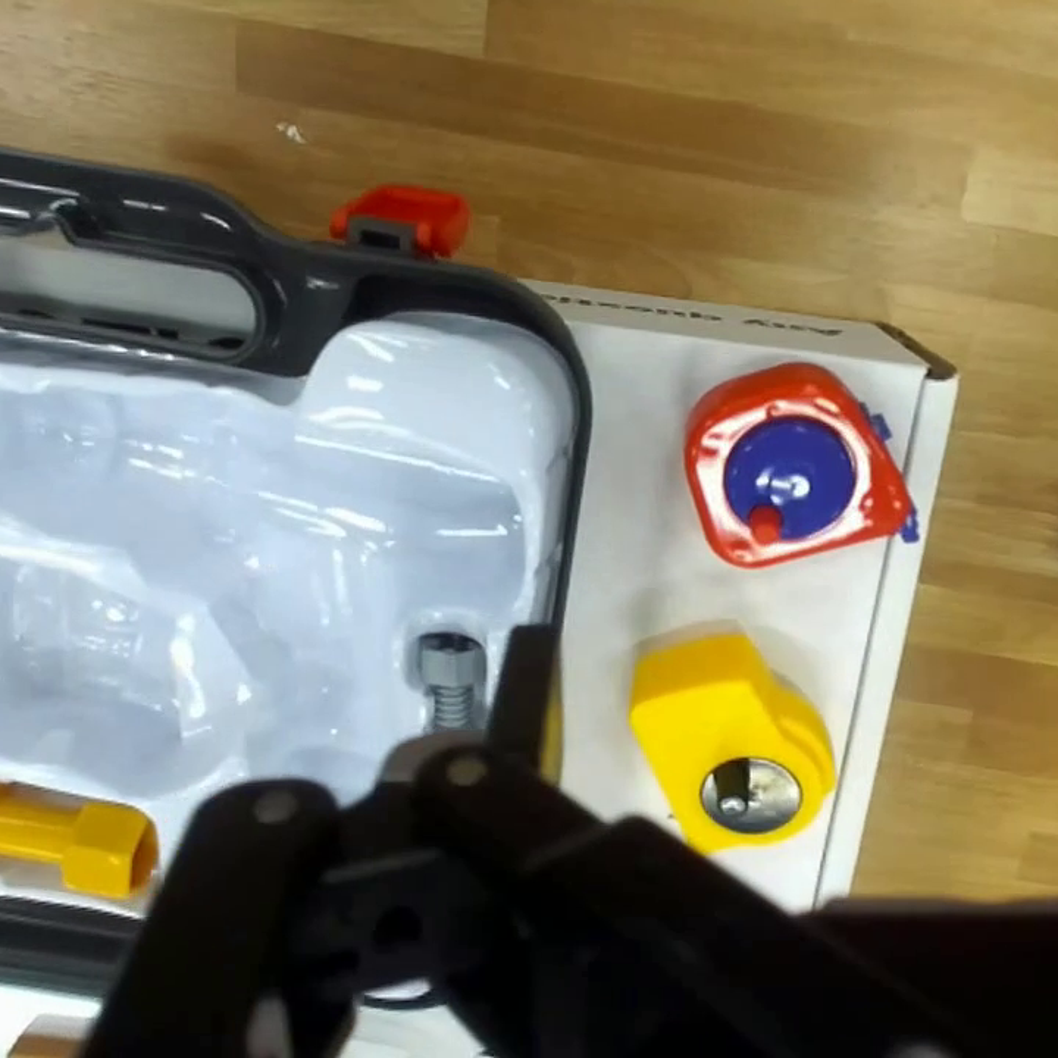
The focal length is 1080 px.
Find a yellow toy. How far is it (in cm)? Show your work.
Location: (733, 736)
Opposite edges: (686, 641), (781, 838)
Span in pixels = √((781 - 686)² + (838 - 641)²) = 219 px
Real span ≈ 6.7 cm
Distance = focal length × real span / span in pixels = 1080 × 6.7 / 219 = 33.0 cm
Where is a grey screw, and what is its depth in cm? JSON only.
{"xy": [453, 670], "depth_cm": 29.0}
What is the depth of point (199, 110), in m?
0.405
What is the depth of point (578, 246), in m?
0.417
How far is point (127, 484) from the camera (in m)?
0.313
